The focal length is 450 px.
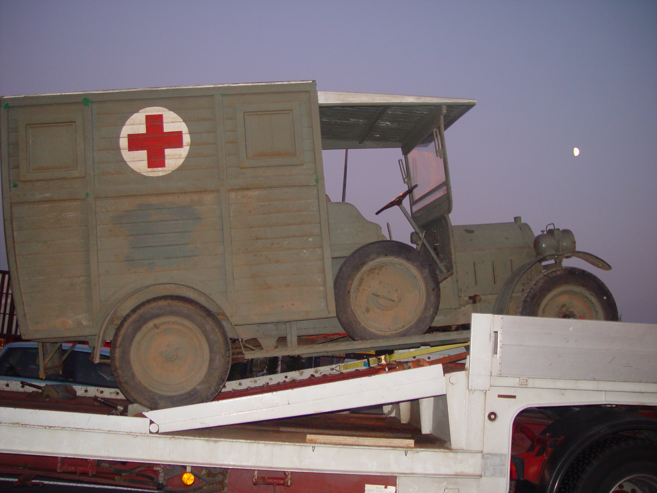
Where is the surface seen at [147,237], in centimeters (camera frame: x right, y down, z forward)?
(-130, -7, 324)

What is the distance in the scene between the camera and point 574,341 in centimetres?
291

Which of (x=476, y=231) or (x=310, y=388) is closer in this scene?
(x=310, y=388)

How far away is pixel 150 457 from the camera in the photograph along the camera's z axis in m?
2.80

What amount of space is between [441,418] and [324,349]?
949 mm

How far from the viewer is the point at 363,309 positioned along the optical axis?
3547mm

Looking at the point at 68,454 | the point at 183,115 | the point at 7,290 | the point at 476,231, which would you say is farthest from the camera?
the point at 7,290

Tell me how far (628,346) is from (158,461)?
10.2 ft

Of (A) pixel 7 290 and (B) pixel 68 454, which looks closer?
(B) pixel 68 454

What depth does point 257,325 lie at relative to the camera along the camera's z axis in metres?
3.49

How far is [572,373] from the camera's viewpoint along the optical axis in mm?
2920

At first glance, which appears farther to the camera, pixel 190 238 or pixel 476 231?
pixel 476 231

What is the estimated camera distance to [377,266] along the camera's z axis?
355cm

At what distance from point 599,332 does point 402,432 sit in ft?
5.06

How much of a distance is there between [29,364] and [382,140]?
5.06 metres

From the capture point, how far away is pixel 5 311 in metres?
11.1

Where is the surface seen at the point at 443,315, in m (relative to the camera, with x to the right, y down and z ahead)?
(1.02, 0.61, 4.00)

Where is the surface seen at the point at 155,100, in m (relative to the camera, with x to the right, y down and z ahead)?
(-1.27, -1.07, 3.32)

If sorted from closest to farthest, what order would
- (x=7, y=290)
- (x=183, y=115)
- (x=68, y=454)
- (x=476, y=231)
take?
(x=68, y=454), (x=183, y=115), (x=476, y=231), (x=7, y=290)

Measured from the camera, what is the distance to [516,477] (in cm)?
315

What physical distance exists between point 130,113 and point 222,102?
674 millimetres

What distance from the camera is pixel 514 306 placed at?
4.01m

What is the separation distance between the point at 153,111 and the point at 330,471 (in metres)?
2.77
